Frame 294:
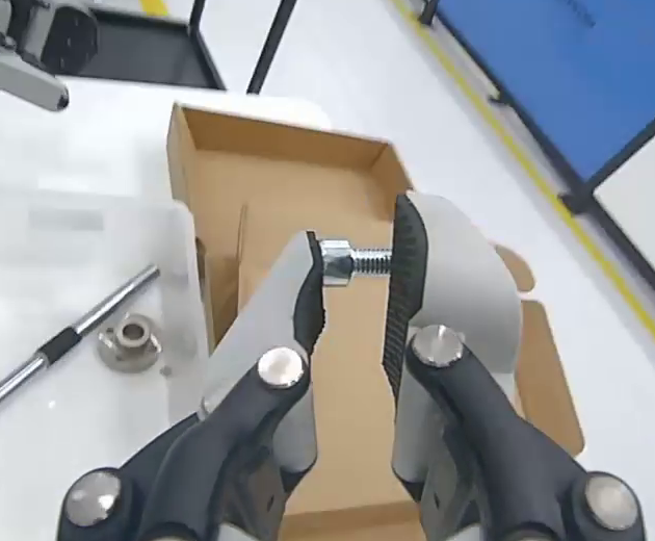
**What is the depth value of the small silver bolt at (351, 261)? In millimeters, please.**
approximately 122 millimetres

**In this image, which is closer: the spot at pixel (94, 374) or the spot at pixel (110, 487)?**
the spot at pixel (110, 487)

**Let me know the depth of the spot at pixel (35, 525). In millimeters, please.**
approximately 394 millimetres

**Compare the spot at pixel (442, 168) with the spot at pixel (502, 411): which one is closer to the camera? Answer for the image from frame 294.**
the spot at pixel (502, 411)

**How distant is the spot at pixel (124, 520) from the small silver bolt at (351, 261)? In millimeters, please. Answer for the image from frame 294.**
approximately 68 millimetres

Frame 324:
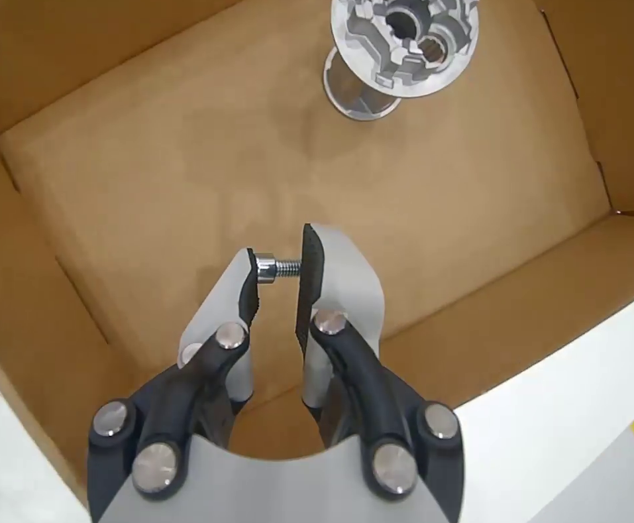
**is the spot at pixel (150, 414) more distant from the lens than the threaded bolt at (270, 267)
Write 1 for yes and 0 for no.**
0

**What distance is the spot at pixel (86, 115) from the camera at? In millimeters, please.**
approximately 158 millimetres

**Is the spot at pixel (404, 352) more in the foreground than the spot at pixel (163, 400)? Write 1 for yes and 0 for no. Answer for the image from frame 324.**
0

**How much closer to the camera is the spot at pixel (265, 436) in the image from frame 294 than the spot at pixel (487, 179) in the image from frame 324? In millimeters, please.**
116 millimetres

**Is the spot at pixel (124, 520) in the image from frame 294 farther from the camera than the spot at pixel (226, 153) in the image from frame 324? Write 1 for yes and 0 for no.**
0

